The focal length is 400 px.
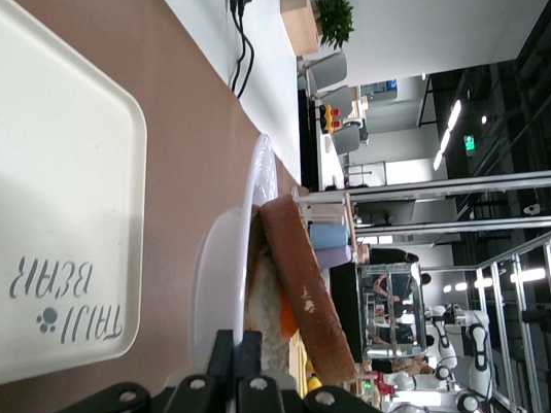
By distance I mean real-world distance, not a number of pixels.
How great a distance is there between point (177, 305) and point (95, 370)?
0.524 ft

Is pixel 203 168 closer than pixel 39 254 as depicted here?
No

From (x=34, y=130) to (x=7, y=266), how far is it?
10.6cm

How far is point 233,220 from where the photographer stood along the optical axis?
0.555 feet

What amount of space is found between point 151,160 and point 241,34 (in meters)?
0.490

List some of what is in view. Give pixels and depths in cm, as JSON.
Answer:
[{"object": "plate", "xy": [222, 265], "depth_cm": 15.7}, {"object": "tray", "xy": [23, 224], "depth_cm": 28.6}]

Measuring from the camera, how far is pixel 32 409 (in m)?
0.277

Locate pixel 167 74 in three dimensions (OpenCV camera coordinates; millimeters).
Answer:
(-144, -175, 530)

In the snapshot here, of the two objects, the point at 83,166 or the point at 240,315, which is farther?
the point at 83,166

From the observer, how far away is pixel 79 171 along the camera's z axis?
348mm

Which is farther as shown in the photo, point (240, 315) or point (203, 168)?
point (203, 168)

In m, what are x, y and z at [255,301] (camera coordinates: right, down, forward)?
(-0.009, 0.045, 0.187)

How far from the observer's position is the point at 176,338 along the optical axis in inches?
19.20

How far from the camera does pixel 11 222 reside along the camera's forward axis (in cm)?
27.7

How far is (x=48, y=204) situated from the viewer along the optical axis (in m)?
0.312

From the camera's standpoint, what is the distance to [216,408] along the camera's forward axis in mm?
116

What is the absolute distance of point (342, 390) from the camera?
11.2 centimetres

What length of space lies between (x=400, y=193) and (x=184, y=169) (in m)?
0.945
